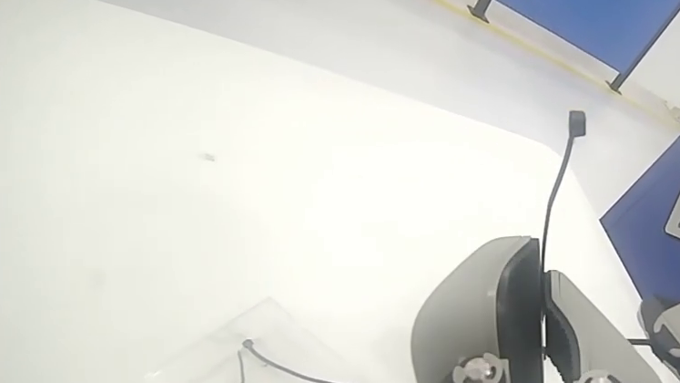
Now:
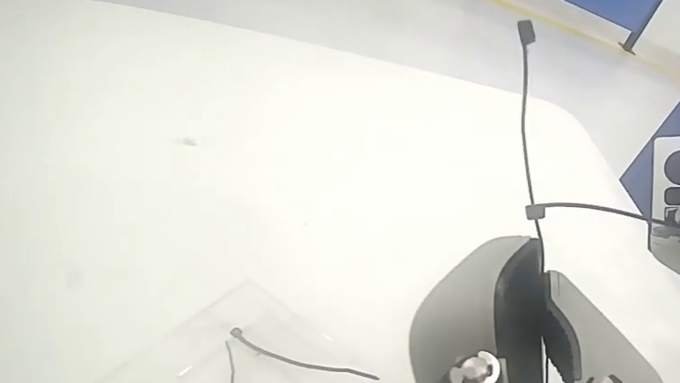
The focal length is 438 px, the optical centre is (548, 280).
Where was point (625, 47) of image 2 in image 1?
[612, 86]
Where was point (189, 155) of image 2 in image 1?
[209, 168]
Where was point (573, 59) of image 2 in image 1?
[563, 93]
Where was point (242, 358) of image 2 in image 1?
[251, 368]
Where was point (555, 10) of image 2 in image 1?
[548, 44]
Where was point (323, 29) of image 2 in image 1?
[321, 38]
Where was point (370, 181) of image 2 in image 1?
[375, 206]
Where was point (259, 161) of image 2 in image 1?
[274, 180]
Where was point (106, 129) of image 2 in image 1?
[130, 135]
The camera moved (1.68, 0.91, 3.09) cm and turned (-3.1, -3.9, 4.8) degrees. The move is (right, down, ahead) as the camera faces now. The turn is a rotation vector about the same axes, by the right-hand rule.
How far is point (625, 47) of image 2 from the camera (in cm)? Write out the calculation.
Match in image 1: (612, 86)
Lens distortion: small
With the camera's turn undone = (612, 86) rotated by (3.1, 3.9, -4.8) degrees = (627, 48)
Parallax in x = 627 − 625 = 2 px, too small to triangulate
Depth ≈ 365.0 cm
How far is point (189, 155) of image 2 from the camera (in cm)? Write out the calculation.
Match in image 1: (209, 168)
Lens distortion: too large to triangulate
Depth ≈ 30.8 cm
